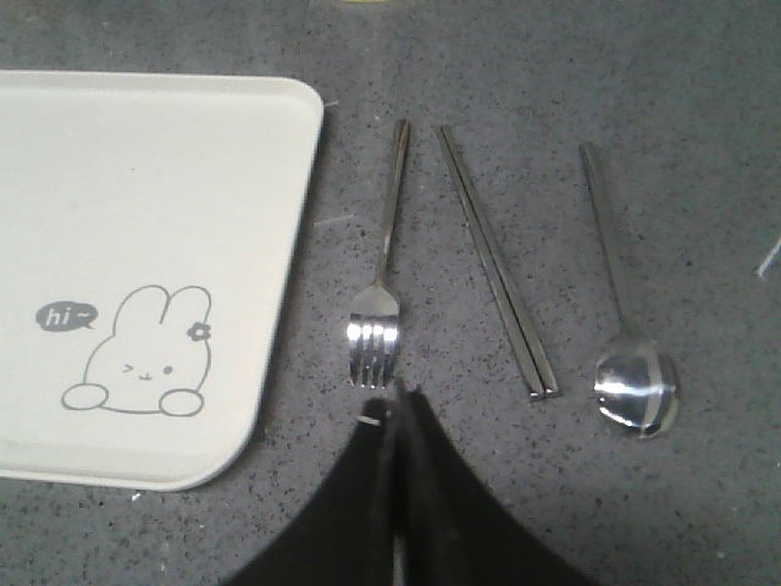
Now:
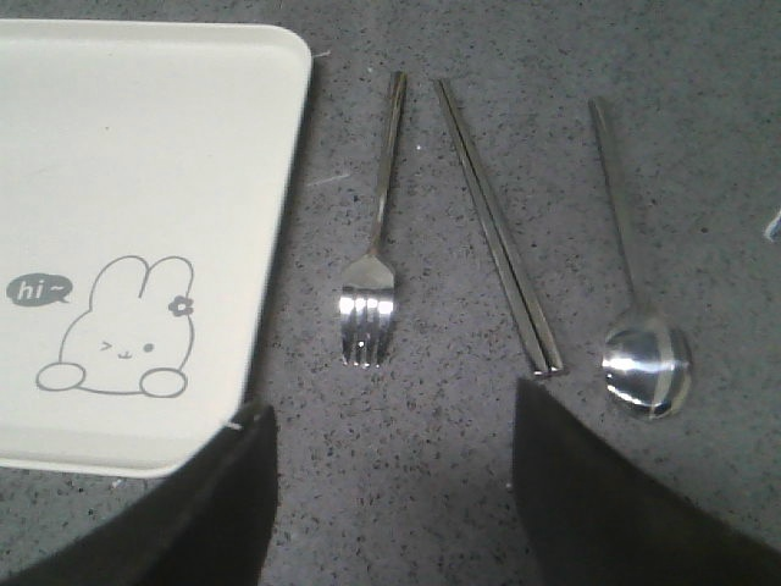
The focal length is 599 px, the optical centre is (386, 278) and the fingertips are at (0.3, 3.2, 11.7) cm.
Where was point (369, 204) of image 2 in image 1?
[375, 238]
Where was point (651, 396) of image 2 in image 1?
[641, 417]
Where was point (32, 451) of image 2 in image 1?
[57, 465]
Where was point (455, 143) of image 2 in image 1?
[456, 184]
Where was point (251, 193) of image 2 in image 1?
[266, 228]
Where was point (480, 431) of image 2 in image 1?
[480, 449]
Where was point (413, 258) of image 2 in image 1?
[416, 288]
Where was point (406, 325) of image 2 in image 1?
[410, 350]
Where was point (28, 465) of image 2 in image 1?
[54, 478]
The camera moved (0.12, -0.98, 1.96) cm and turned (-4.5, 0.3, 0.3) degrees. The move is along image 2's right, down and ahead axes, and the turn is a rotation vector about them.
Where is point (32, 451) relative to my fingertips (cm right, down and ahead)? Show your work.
Same point in image 1: (57, 465)
Lens distortion: small
Without the rotation = (57, 465) rotated by (4.5, -0.3, -0.3) degrees = (61, 417)
Parallax in y = 417 - 451 = -34 px
Pixels from centre = 417 - 278 = 139 px
Depth = (focal length × move down - pixels from centre × move ahead) / parallax = (599 × (-0.98) - 139 × 1.96) / (-34) = (-587.02 - 272.44) / (-34) = -859.46 / (-34) = 25.3 cm
Right of the camera ≈ -14.8 cm
Down from the camera ≈ 7.2 cm
From the fingertips = (right, down, depth) - fingertips = (-14.8, 7.2, 25.3) - (0.3, 3.2, 11.7) = (-15.1, 4.0, 13.6) cm
Is that point where the fingertips would close? no
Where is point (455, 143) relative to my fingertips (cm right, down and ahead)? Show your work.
Same point in image 1: (456, 184)
Lens distortion: small
Without the rotation = (456, 184) rotated by (4.5, -0.3, -0.3) degrees = (453, 135)
Parallax in y = 135 - 143 = -8 px, too small to triangulate
Depth by eye ≈ 32.6 cm
Right of the camera = (x - centre x) × depth / focal length = (455 - 386) × 32.6 / 599 = 3.8 cm
Down from the camera = (y - centre y) × depth / focal length = (143 - 278) × 32.6 / 599 = -7.3 cm
From the fingertips = (right, down, depth) - fingertips = (3.8, -7.3, 32.6) - (0.3, 3.2, 11.7) = (3.5, -10.5, 20.9) cm
Is that point where the fingertips would close? no
